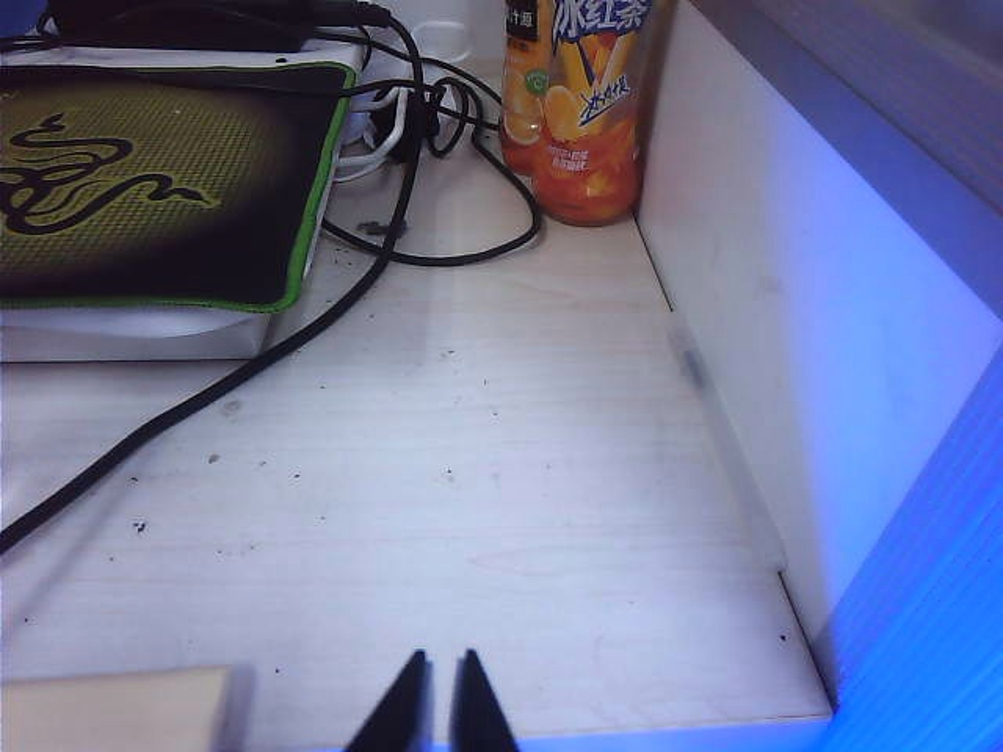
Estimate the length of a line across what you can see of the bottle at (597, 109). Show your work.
Physical size ≈ 5.3 cm
Edge pixels: (543, 103), (636, 114)
Size in the image = sqrt((636 - 543)^2 + (114 - 103)^2) = 94 px
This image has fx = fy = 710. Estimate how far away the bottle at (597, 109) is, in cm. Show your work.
Depth = focal length * physical size / size in the image = 710 * 5.3 / 94 = 40.0 cm
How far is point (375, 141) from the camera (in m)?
0.47
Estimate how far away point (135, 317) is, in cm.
26.3
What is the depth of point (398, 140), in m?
0.45
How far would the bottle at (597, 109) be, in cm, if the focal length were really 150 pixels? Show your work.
Depth = focal length * physical size / size in the image = 150 * 5.3 / 94 = 8.5 cm
